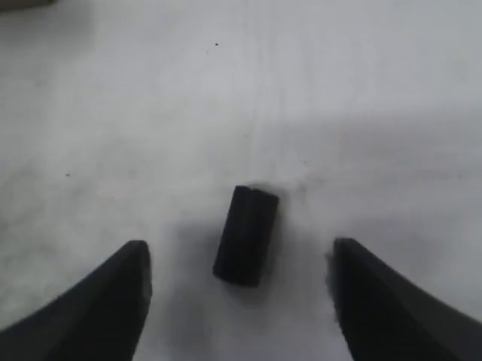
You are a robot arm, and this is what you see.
<question>how long is the lone sleeve located at (245, 233)</question>
<answer>35 mm</answer>
<question>Give me the width of the lone sleeve located at (245, 233), please.</question>
<answer>19 mm</answer>
<question>Depth estimate for the lone sleeve located at (245, 233), please.</question>
<answer>135 mm</answer>
